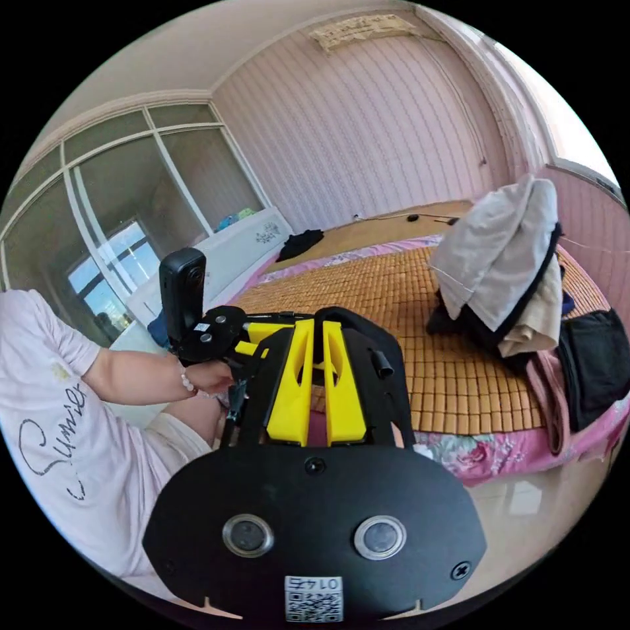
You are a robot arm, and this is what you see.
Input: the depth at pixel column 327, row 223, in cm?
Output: approx. 205.0 cm
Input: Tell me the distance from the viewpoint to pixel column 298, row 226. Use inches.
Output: approx. 87.3 in
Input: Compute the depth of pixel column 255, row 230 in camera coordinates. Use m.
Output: approx. 1.837 m
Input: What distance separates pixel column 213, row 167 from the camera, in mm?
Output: approx. 1608 mm
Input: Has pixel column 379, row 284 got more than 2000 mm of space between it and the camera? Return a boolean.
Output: false
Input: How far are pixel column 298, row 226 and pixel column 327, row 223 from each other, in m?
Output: approx. 0.398 m
